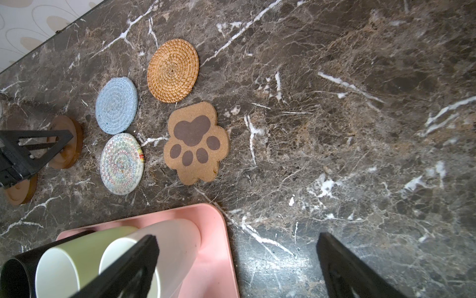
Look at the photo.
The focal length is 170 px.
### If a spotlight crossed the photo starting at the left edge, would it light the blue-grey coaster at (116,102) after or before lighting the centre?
before

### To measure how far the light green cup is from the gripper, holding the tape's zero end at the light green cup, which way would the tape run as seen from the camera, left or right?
right

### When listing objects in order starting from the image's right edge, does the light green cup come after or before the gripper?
after

